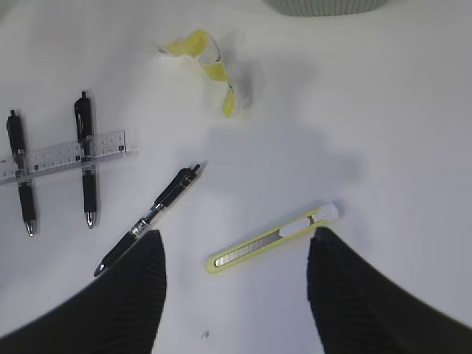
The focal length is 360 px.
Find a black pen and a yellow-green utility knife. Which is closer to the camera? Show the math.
Black pen: pixel (147, 219), depth ≈ 34.9 cm
Yellow-green utility knife: pixel (273, 239), depth ≈ 31.5 cm
Depths: 31.5 < 34.9
Answer: yellow-green utility knife
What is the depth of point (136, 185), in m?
0.369
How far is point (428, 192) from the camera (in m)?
0.299
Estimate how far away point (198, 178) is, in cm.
35.3
